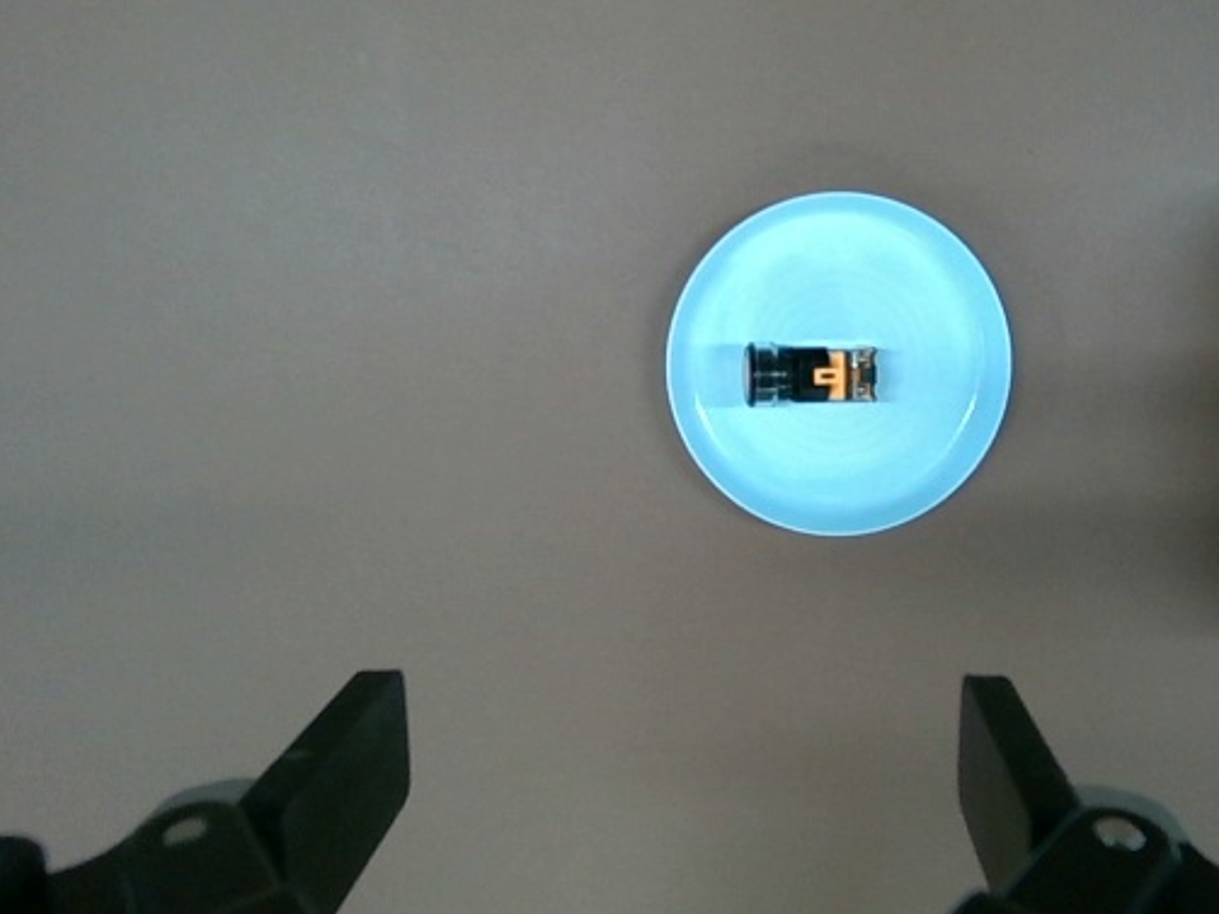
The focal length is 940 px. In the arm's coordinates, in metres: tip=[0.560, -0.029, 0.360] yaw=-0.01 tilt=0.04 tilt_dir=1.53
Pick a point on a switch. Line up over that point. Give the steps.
Switch: pixel (805, 376)
Where the gripper would land: (724, 451)
Offset right in the image: about 0.044 m
Offset up in the image: about 0.042 m
Image right, in the arm's axes = (cos(yaw), sin(yaw)) = (cos(-0.01), sin(-0.01)) = (1.000, -0.010)
Image up, in the arm's axes = (-sin(yaw), cos(yaw)) = (0.010, 1.000)
Move = offset right * image right + offset up * image up = 0.044 * (1.000, -0.010) + 0.042 * (0.010, 1.000) = (0.044, 0.042) m
Target = tip + move = (0.560, -0.029) + (0.044, 0.042) = (0.604, 0.013) m
Length of the move = sqrt(0.044^2 + 0.042^2) = 0.061 m
Lined up before the move (within 0.02 m)? 0.061 >= 0.02, so no
